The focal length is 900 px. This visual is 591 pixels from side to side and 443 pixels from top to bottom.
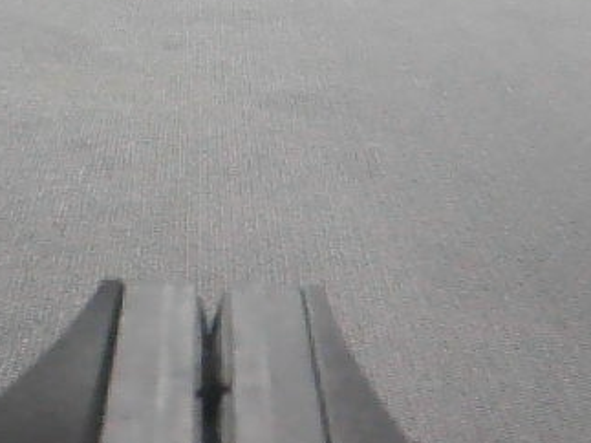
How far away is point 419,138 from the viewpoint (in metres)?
0.471

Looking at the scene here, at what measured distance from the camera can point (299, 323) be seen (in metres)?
0.111

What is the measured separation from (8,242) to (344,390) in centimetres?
26.4

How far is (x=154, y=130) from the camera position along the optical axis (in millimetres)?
436

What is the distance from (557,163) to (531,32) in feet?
0.650

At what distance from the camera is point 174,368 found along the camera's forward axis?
0.323 feet

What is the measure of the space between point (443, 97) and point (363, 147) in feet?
0.290

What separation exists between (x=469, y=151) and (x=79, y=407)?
1.299 ft

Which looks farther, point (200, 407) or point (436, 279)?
point (436, 279)

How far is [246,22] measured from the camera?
58.0 cm

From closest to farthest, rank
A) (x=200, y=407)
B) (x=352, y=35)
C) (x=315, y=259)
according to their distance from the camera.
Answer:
(x=200, y=407), (x=315, y=259), (x=352, y=35)

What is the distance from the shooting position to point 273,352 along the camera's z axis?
103 mm

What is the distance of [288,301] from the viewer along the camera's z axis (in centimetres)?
11.6

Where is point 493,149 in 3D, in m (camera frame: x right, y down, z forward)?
(0.099, -0.037, 0.472)

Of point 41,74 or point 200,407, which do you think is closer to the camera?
point 200,407

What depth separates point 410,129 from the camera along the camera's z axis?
478mm

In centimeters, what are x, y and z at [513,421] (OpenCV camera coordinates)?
(6.7, 6.2, 29.8)

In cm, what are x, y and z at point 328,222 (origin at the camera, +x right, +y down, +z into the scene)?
(1.4, 0.0, 38.6)

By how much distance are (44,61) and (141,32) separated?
0.077 meters

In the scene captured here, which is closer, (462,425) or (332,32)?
(462,425)

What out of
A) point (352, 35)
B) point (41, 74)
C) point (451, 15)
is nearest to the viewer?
point (41, 74)

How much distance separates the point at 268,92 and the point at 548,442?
0.260 metres

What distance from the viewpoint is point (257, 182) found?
1.337 ft
